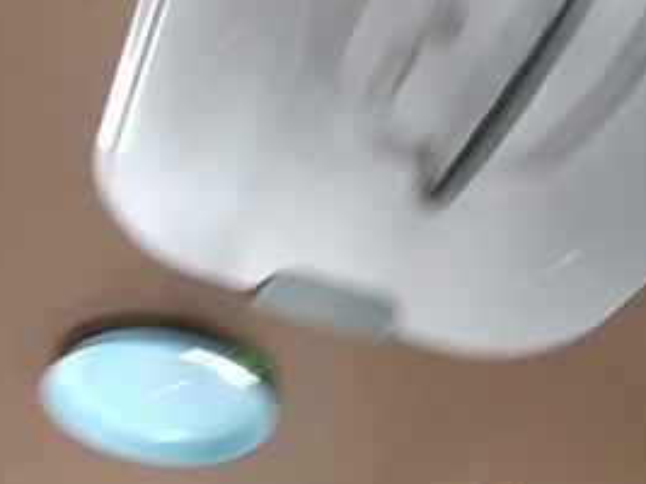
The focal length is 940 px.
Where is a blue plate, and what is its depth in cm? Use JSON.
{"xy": [146, 395], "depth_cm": 77.3}
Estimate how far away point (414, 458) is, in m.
0.811
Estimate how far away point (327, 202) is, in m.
0.376
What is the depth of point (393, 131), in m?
0.348
